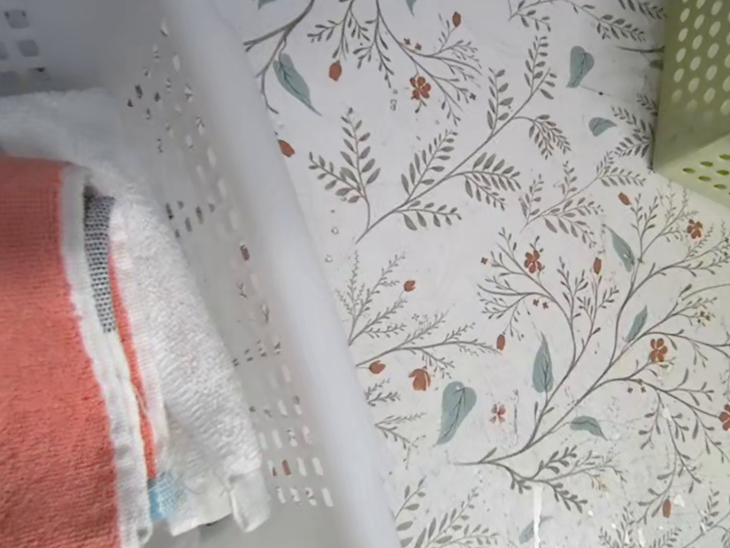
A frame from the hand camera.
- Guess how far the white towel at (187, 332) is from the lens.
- It's about 24 cm away.
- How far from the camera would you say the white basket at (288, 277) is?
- Roughly 20 cm.
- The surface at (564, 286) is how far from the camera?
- 35 cm, roughly.
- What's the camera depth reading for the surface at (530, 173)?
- 35 cm, roughly.
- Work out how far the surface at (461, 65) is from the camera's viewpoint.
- About 35 cm.
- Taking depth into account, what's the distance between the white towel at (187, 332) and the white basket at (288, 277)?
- It's about 5 cm.
